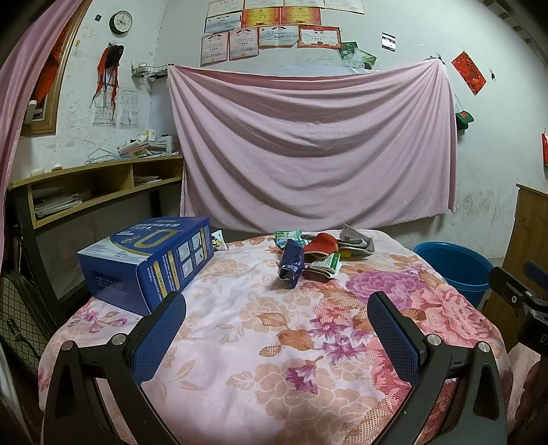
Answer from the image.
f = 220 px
Along the camera's viewing axis, the draped pink sheet near (x=307, y=150) is 1.143 m out.
The z-distance from the camera to the surface at (x=358, y=321) is 0.196 m.
Between the surface at (x=236, y=402) and the surface at (x=427, y=298), the greater distance from the camera belongs to the surface at (x=427, y=298).
Going straight from the draped pink sheet near (x=307, y=150) to the surface at (x=358, y=321) covers 1.080 m.
Going straight from the surface at (x=228, y=50) to the surface at (x=427, y=298) covers 1.563 m.
The straight-line distance between the surface at (x=341, y=195) and the surface at (x=340, y=323) is 1.059 m.
Relative to the camera, the surface at (x=340, y=323) sits at a depth of 0.197 m.
The surface at (x=288, y=216) sits 1.216 m from the camera.
